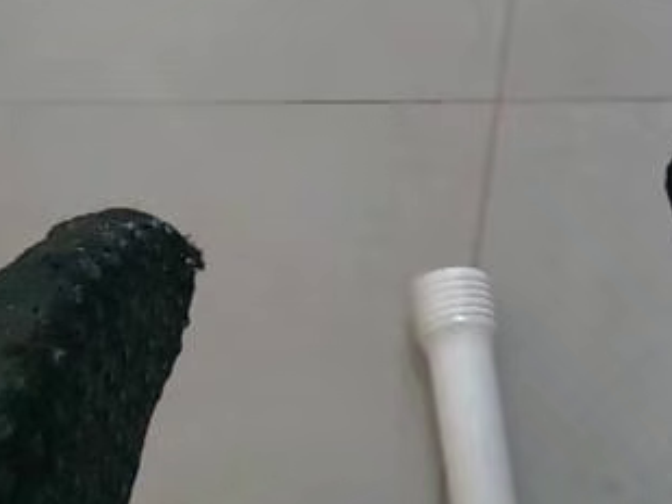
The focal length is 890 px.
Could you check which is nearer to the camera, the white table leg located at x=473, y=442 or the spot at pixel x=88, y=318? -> the spot at pixel x=88, y=318
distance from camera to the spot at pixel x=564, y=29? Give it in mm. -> 683 mm
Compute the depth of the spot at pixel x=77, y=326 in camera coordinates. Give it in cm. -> 7.6 cm
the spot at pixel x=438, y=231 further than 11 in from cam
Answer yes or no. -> yes
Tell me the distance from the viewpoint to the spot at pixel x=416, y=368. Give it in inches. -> 23.4 in
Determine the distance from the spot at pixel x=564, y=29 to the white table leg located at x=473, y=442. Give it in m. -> 0.338 m
